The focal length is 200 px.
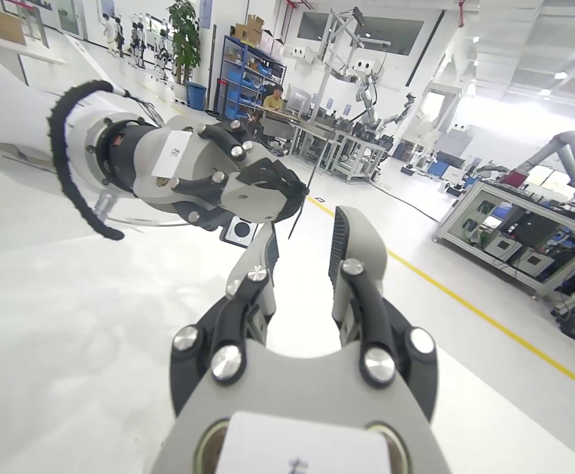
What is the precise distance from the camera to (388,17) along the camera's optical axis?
16.359 feet

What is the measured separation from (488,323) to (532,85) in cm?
567.1

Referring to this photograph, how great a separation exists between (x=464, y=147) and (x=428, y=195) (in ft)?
5.387

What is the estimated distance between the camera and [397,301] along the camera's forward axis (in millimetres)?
1537

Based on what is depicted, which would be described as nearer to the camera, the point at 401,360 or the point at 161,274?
the point at 401,360

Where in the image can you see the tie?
(296, 220)

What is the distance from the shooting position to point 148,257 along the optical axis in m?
0.343

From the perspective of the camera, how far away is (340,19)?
10.898ft

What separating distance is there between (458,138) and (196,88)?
6508 millimetres

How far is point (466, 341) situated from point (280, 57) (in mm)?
5794

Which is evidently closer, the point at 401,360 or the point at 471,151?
the point at 401,360

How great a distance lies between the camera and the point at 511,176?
2490 millimetres

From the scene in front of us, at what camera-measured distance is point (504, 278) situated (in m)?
2.485

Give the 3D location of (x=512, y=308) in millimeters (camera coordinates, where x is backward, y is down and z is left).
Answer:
(-1974, 859, -2053)

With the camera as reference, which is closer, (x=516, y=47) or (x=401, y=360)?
(x=401, y=360)

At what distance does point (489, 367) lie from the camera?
51.59 inches

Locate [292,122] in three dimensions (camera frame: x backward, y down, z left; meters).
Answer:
(-4.035, -2.012, 0.253)

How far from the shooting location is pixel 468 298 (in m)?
1.879
